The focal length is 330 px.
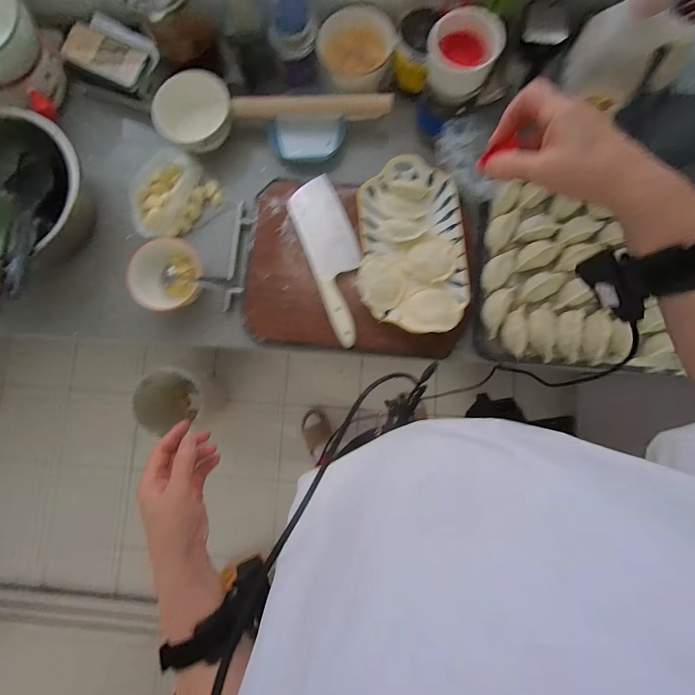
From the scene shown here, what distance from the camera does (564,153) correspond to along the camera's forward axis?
269 millimetres

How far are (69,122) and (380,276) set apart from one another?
2.381 ft

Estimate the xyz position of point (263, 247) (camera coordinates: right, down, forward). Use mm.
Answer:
(-147, -176, 584)

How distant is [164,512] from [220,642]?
130 mm

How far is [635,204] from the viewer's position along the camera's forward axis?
0.831 ft

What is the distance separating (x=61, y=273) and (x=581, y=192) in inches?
36.77

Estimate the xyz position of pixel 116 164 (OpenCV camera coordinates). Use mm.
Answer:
(-533, -421, 762)

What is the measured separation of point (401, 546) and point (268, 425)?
1.088 metres

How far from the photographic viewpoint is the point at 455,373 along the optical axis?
4.444 feet

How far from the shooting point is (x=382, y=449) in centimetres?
38.0

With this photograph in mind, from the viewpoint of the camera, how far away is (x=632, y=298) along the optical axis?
0.306 meters

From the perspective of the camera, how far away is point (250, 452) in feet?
4.094

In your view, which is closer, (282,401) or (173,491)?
(173,491)

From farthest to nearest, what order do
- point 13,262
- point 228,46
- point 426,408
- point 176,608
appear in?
1. point 426,408
2. point 228,46
3. point 13,262
4. point 176,608

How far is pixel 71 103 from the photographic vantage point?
0.667 m

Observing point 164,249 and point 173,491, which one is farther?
point 164,249

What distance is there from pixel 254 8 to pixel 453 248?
0.492 m

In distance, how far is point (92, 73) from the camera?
597 millimetres

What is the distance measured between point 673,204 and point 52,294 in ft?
3.344

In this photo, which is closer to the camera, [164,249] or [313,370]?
[164,249]

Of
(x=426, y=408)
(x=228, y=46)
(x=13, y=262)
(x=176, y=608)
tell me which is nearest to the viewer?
(x=176, y=608)

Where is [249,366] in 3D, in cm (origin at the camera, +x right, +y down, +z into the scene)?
(-38.5, 7.5, 129.5)

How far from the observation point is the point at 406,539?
0.923ft
